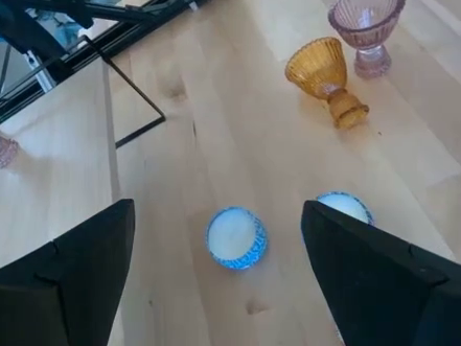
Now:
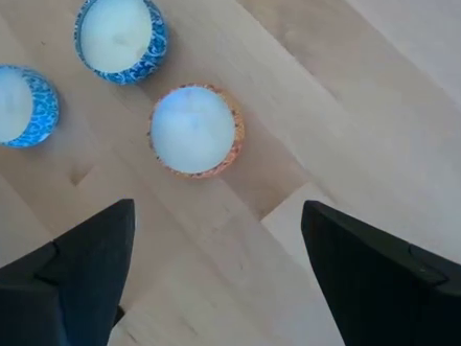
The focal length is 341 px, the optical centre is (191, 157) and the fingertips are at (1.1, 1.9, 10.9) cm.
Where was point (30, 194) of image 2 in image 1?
[211, 303]
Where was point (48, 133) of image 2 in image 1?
[249, 266]
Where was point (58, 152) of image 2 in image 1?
[246, 282]
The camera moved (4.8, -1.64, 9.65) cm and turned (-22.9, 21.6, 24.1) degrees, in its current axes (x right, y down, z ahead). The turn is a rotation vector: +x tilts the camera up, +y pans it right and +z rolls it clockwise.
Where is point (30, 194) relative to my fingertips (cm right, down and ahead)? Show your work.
Match in image 1: (211, 303)
Lens distortion: small
With the camera's turn undone = (211, 303) rotated by (22.9, -21.6, -24.1) degrees = (113, 170)
Shift in x = 113 - 30 = 83 px
Pixels from centre = 113 - 191 = -78 px
Depth = (focal length · move right - pixels from centre · move ahead) / shift = (341 · 4.8 - (-78) · 9.65) / 83 = (1636.8 - (-752.7)) / 83 = 2389.5 / 83 = 28.8 cm
Right of the camera = (x - centre x) · depth / focal length = (30 - 191) · 28.8 / 341 = -13.6 cm
Down from the camera = (y - centre y) · depth / focal length = (194 - 157) · 28.8 / 341 = 3.1 cm
Offset = (right, down, depth) - fingertips = (-13.6, 3.1, 28.8) - (1.1, 1.9, 10.9) = (-14.7, 1.2, 17.9) cm
Between the fingers? no
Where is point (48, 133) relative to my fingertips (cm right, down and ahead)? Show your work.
Match in image 1: (249, 266)
Lens distortion: small
With the camera's turn undone = (249, 266) rotated by (22.9, -21.6, -24.1) degrees = (131, 123)
Shift in x = 131 - 48 = 83 px
Pixels from centre = 131 - 191 = -60 px
Depth = (focal length · move right - pixels from centre · move ahead) / shift = (341 · 4.8 - (-60) · 9.65) / 83 = (1636.8 - (-579)) / 83 = 2215.8 / 83 = 26.7 cm
Right of the camera = (x - centre x) · depth / focal length = (48 - 191) · 26.7 / 341 = -11.2 cm
Down from the camera = (y - centre y) · depth / focal length = (133 - 157) · 26.7 / 341 = -1.9 cm
Offset = (right, down, depth) - fingertips = (-11.2, -1.9, 26.7) - (1.1, 1.9, 10.9) = (-12.3, -3.8, 15.8) cm
Between the fingers? no
